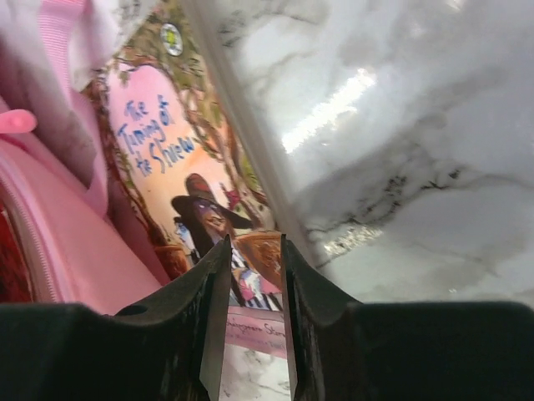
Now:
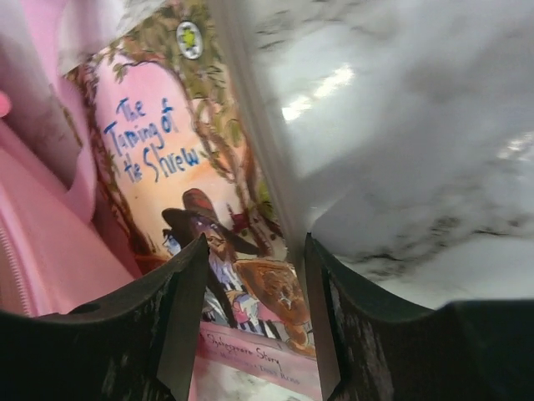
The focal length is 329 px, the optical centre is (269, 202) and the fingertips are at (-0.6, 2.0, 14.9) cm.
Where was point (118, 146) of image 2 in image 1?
[130, 145]
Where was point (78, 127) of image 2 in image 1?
[91, 132]
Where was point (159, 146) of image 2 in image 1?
[161, 139]
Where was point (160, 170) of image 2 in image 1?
[165, 161]
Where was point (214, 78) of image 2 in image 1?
[194, 68]
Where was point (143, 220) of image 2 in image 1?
[157, 211]
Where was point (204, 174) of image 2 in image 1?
[198, 158]
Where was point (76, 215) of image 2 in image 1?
[95, 211]
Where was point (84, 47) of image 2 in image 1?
[93, 64]
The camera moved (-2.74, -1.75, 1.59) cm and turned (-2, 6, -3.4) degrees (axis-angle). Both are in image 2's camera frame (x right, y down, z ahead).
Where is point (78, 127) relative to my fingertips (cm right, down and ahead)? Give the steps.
Same point in image 1: (91, 132)
Lens distortion: small
With the camera's turn undone = (91, 132) rotated by (2, -6, 3.4) degrees = (47, 103)
Shift in x = 47 - 78 = -31 px
Pixels from centre = 47 - 269 = -222 px
Depth = (focal length * move right - pixels from centre * move ahead) / shift = (329 * (-2.74) - (-222) * 1.59) / (-31) = (-901.46 - (-352.98)) / (-31) = -548.48 / (-31) = 17.7 cm
Right of the camera = (x - centre x) * depth / focal length = (78 - 269) * 17.7 / 329 = -10.3 cm
Down from the camera = (y - centre y) * depth / focal length = (127 - 202) * 17.7 / 329 = -4.0 cm
Offset = (right, down, depth) - fingertips = (-10.3, -4.0, 17.7) - (-0.6, 2.0, 14.9) = (-9.7, -6.0, 2.8) cm
Would closing now pinch that exact spot? no
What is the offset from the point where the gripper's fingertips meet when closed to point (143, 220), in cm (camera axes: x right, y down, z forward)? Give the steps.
Same point in image 1: (157, 211)
Lens distortion: small
With the camera's turn undone = (157, 211) rotated by (2, -6, 3.4) degrees = (117, 192)
Shift in y = 192 - 220 = -28 px
Pixels from centre = 192 - 202 = -10 px
Depth = (focal length * move down - pixels from centre * move ahead) / shift = (329 * (-1.75) - (-10) * 1.59) / (-28) = (-575.75 - (-15.9)) / (-28) = -559.85 / (-28) = 20.0 cm
Right of the camera = (x - centre x) * depth / focal length = (143 - 269) * 20.0 / 329 = -7.7 cm
Down from the camera = (y - centre y) * depth / focal length = (220 - 202) * 20.0 / 329 = 1.1 cm
Offset = (right, down, depth) - fingertips = (-7.7, 1.1, 20.0) - (-0.6, 2.0, 14.9) = (-7.1, -0.9, 5.1) cm
Would closing now pinch that exact spot? no
